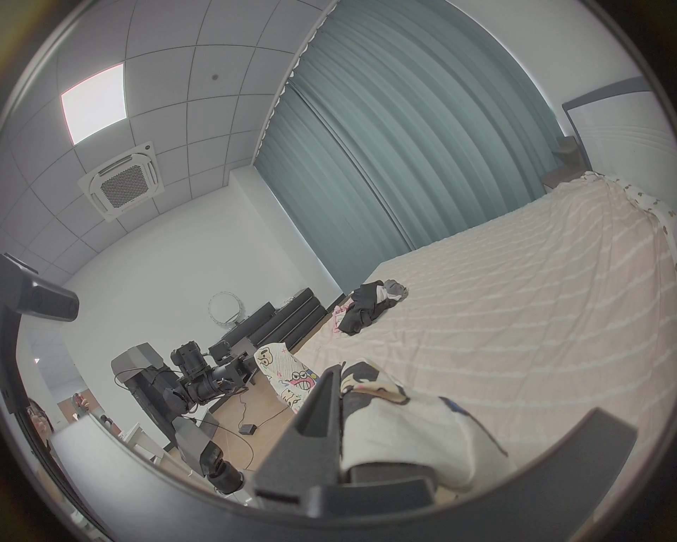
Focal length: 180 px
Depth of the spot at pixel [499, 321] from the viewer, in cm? 43 centimetres or so.
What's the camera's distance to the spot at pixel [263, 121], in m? The depth is 2.04 metres.
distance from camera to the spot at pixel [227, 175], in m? It's about 2.63 metres away.
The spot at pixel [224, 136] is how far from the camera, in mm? Roughly 1832 millimetres from the viewpoint.
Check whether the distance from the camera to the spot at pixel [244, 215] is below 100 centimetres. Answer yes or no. no
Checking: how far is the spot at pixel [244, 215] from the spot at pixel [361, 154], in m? Somewhere around 2.25 metres.
